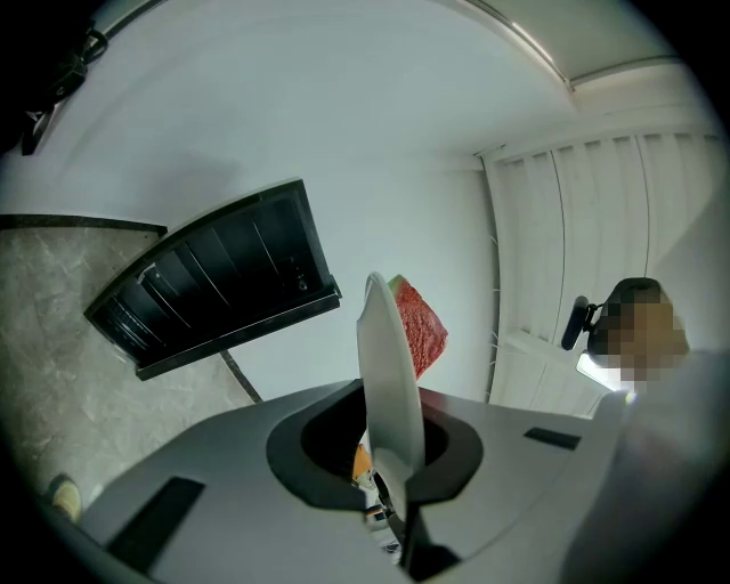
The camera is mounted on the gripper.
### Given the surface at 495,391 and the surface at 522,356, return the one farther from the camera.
the surface at 495,391

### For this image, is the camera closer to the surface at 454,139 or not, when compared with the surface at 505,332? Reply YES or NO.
YES

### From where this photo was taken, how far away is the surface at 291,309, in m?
0.55 m

